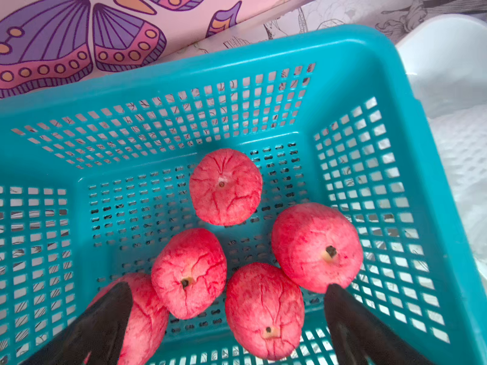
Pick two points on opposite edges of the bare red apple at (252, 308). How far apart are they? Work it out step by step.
Physical size ≈ 6.4 cm
Edges: (225, 303), (303, 318)
Size in the image = √((303 − 225)² + (318 − 303)²) = 79 px
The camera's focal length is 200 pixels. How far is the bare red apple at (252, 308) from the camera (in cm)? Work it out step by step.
Depth = focal length × physical size / size in the image = 200 × 6.4 / 79 = 16.2 cm
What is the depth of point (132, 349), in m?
0.157
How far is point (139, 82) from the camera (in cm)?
14.7
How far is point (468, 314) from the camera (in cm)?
11.9
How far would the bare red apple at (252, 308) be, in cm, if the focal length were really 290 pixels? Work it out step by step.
Depth = focal length × physical size / size in the image = 290 × 6.4 / 79 = 23.5 cm
